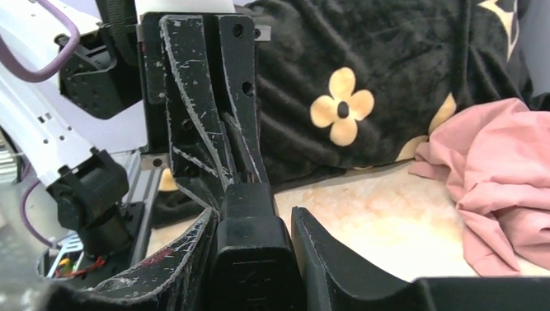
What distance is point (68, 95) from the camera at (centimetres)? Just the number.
31.7
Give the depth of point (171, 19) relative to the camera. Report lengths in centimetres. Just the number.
18.4
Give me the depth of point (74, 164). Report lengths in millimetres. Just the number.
425
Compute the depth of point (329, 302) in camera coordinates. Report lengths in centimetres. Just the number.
7.1
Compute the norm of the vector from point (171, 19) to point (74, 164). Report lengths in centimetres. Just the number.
31.8
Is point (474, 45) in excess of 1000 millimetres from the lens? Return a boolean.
false
